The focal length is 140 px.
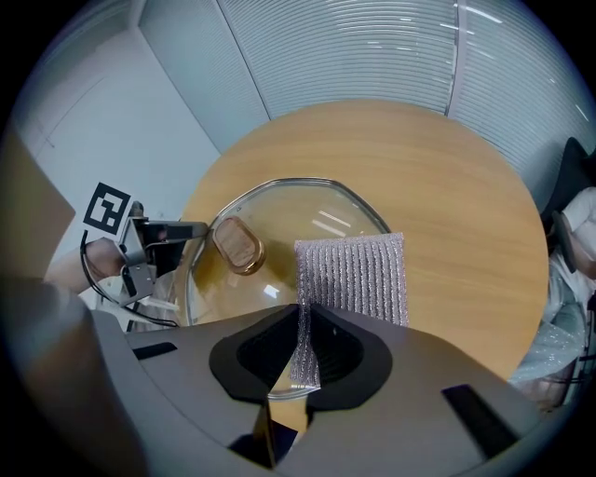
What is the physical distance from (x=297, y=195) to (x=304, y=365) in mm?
218

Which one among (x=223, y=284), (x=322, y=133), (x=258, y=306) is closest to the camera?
(x=258, y=306)

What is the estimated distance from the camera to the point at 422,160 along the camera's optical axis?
190 millimetres

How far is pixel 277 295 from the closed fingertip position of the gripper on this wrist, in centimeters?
5.5

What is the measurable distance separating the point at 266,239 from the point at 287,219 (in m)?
0.042

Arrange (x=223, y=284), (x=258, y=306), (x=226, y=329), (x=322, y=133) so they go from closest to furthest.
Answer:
(x=226, y=329) < (x=258, y=306) < (x=223, y=284) < (x=322, y=133)

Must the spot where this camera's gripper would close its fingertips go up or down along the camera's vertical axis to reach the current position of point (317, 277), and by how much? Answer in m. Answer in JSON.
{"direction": "up", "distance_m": 0.022}

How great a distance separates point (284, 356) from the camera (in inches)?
3.28

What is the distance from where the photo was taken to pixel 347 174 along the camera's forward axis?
8.49 inches

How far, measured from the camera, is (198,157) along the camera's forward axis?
1.337 meters

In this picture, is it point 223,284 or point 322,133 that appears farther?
point 322,133

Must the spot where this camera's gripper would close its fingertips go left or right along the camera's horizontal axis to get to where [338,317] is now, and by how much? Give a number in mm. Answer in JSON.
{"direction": "right", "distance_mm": 30}

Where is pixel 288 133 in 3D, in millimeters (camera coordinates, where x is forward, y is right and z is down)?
(367, -46, -319)

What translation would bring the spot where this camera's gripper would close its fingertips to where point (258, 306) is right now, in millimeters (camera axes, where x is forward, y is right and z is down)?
(47, -47, 28)

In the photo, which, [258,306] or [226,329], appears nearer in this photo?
[226,329]

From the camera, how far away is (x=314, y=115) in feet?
1.331

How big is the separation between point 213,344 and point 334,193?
20.9cm

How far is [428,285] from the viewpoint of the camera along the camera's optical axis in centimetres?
11.4

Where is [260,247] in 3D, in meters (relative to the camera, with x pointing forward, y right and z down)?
(0.106, -0.033, 0.007)

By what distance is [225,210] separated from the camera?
0.241 meters

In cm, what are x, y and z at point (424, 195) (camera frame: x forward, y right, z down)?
(16.1, 17.5, -6.3)

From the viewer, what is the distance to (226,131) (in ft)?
3.564

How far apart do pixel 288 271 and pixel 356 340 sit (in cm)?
11.4

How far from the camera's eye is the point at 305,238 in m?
0.178

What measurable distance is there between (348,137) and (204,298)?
0.424 meters

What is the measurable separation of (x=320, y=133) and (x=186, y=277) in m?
0.439

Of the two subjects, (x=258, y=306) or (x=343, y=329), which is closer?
(x=343, y=329)
